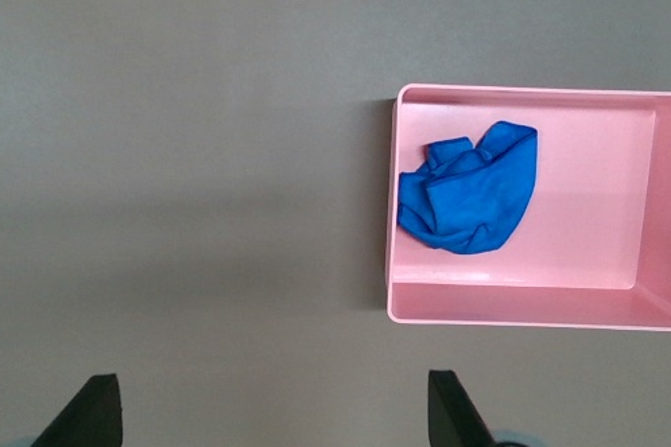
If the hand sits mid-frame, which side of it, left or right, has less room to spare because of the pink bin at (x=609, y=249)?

Right.

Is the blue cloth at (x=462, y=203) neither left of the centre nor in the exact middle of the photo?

Yes.

